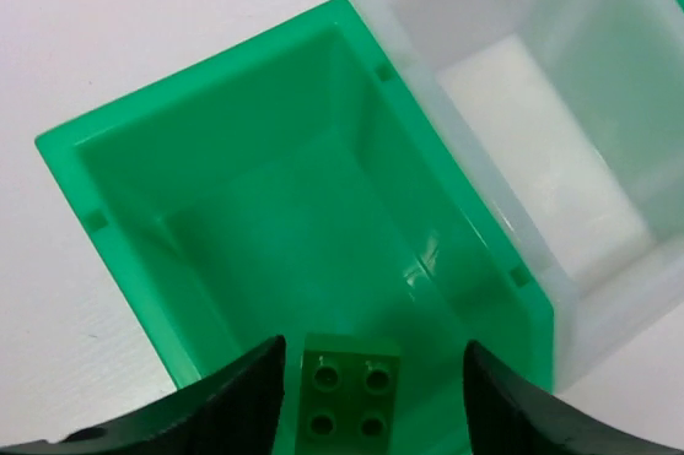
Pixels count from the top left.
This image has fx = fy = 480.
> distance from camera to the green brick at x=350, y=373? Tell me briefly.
Looks like 5.8 inches.
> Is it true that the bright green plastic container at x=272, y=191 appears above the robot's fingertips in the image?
Yes.
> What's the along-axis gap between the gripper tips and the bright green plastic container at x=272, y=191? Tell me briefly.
Close to 4.2 inches.
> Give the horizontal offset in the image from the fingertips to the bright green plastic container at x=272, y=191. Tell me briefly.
Roughly 2.2 inches to the left for the bright green plastic container at x=272, y=191.
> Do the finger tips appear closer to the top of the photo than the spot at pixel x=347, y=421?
Yes.
